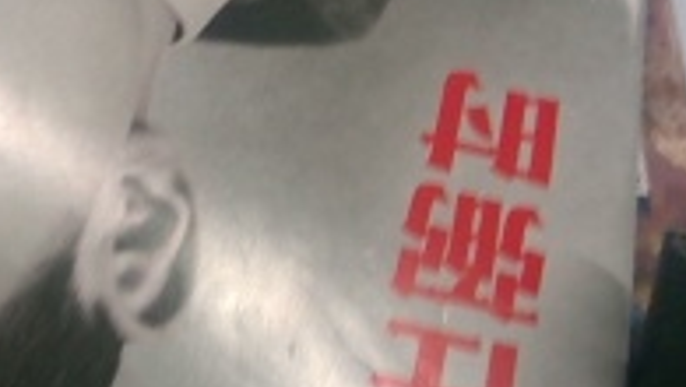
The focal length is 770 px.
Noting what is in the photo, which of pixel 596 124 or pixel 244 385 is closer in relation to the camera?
pixel 244 385

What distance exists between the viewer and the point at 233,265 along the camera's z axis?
0.090m

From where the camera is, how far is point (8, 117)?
9.3 centimetres

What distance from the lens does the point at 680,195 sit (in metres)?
0.131

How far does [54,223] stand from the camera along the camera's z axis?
89 mm

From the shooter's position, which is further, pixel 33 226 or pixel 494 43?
pixel 494 43

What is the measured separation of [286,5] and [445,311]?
47 mm

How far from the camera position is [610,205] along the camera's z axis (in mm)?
101

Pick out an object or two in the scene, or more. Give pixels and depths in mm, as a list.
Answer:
- cover (328, 226): 94 mm

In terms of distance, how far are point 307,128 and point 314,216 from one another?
0.012m

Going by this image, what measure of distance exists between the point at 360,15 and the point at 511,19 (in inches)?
0.81

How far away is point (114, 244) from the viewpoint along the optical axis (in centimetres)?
8.9

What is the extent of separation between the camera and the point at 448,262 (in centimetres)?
9.4

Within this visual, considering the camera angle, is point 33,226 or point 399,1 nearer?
point 33,226

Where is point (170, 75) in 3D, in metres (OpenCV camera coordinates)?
(-0.023, -0.016, 0.100)

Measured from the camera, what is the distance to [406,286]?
92mm

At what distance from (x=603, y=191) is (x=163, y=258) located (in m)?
0.054

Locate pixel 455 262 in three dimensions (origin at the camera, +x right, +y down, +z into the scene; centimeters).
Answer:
(1.3, 0.8, 9.4)
